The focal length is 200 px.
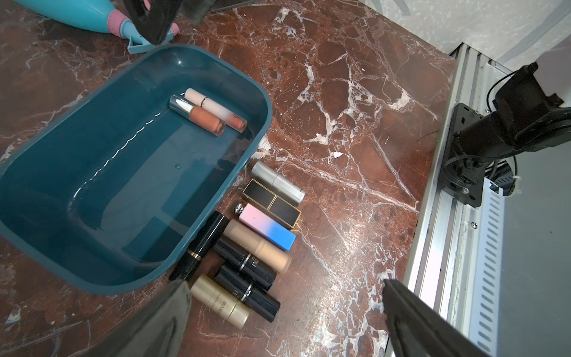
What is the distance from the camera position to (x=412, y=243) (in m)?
0.286

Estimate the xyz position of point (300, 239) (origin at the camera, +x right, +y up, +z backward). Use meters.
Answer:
(0.022, -0.076, -0.259)

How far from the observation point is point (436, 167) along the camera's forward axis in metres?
0.344

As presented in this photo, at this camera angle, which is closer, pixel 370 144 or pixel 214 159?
pixel 214 159

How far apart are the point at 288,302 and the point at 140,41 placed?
40.5cm

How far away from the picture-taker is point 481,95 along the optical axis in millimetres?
440

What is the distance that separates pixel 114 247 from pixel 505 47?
839 millimetres

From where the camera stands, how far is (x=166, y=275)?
21.8cm

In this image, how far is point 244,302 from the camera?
210mm

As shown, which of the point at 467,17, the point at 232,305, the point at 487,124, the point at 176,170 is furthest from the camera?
the point at 467,17

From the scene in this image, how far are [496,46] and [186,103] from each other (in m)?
0.707

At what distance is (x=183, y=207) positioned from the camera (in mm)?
243

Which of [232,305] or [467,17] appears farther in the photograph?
[467,17]

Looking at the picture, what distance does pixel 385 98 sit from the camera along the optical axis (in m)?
0.381

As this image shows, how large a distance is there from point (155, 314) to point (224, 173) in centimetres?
20.4

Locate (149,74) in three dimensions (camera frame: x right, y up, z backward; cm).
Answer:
(-16.4, 11.7, -24.3)

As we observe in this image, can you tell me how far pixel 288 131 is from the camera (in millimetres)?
315

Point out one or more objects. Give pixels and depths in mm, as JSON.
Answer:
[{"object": "gold lipstick", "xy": [220, 301], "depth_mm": 203}, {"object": "storage box", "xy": [123, 185], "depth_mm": 238}]
